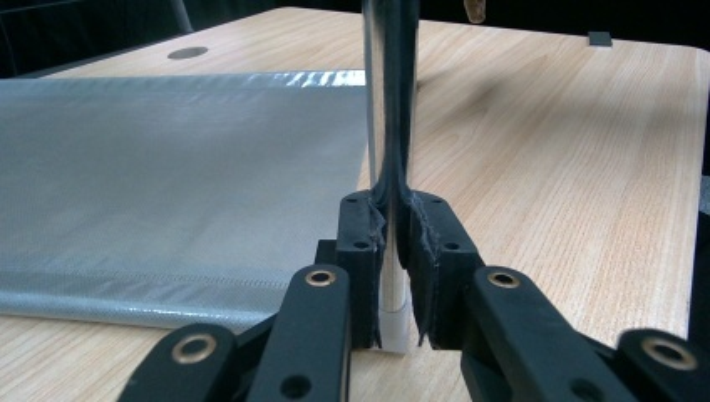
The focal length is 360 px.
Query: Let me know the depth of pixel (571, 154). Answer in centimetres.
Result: approx. 23.0 centimetres
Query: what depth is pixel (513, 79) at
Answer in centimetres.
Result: approx. 32.9 centimetres
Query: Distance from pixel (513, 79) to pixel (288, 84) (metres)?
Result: approx. 0.209 metres
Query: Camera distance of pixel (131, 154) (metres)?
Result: approx. 0.265 metres
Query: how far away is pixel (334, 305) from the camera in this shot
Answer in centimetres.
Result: approx. 6.4 centimetres
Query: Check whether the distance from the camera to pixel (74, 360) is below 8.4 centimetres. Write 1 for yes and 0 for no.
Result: 0
